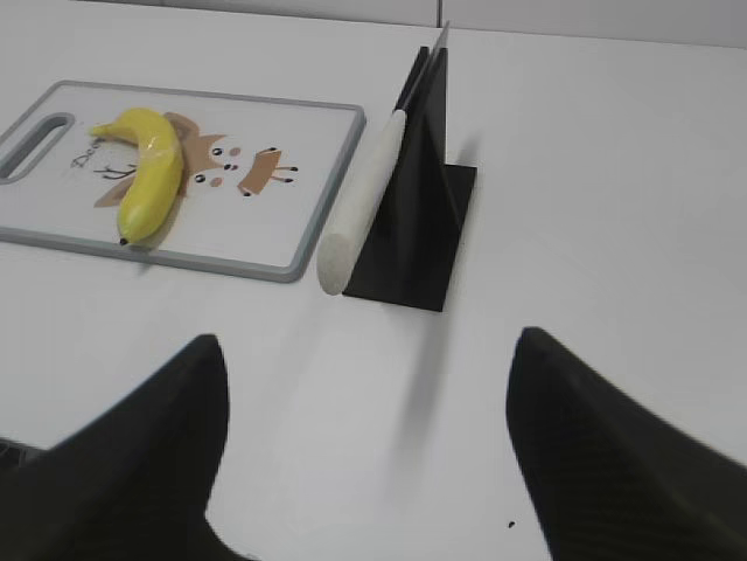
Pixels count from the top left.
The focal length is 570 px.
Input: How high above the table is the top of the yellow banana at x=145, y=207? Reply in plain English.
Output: It reaches 3.7 centimeters.
